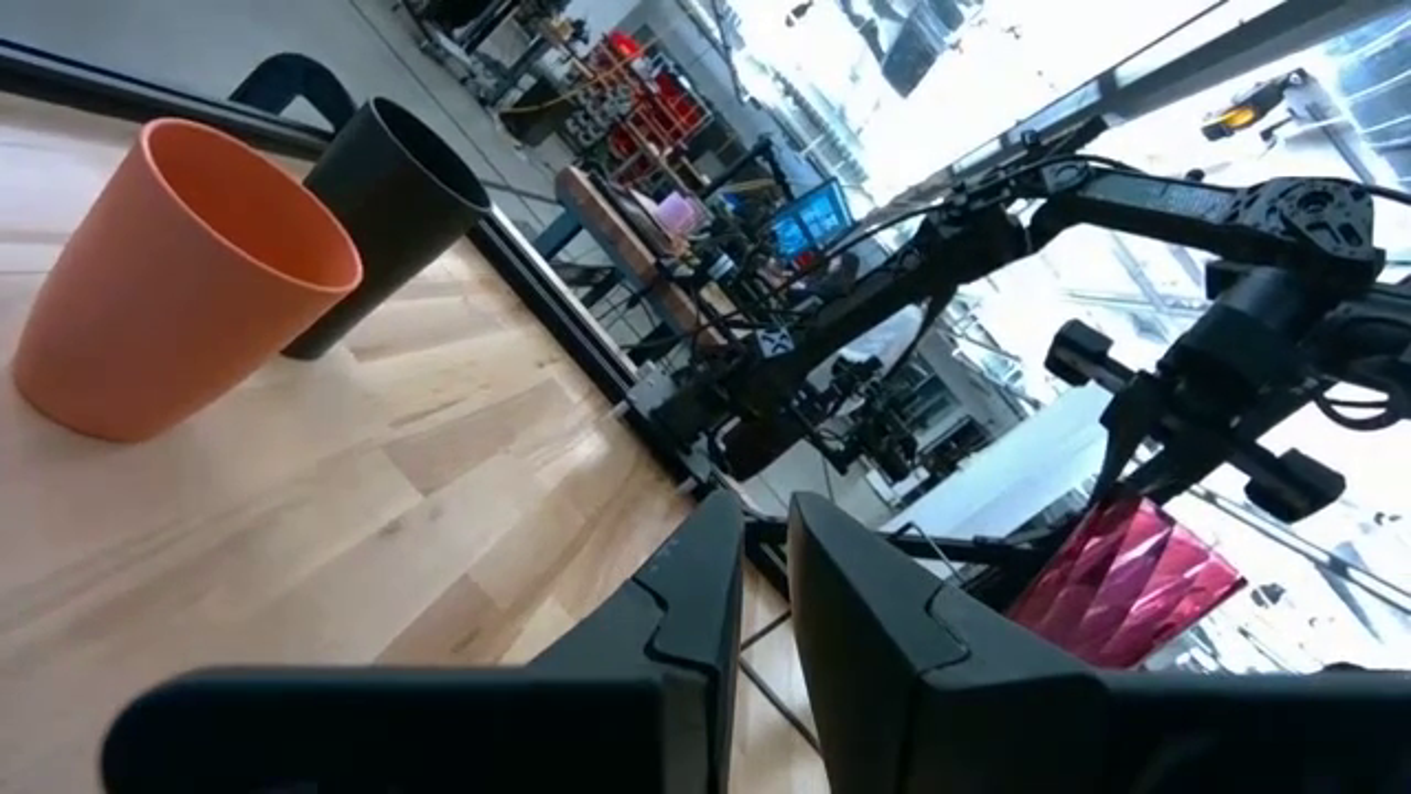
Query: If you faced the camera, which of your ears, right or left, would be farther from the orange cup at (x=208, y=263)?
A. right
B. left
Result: B. left
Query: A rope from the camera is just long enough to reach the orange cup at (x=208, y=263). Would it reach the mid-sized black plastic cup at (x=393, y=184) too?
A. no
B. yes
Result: A. no
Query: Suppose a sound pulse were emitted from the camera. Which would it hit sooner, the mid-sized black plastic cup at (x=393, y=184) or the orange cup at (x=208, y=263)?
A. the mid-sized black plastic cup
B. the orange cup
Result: B. the orange cup
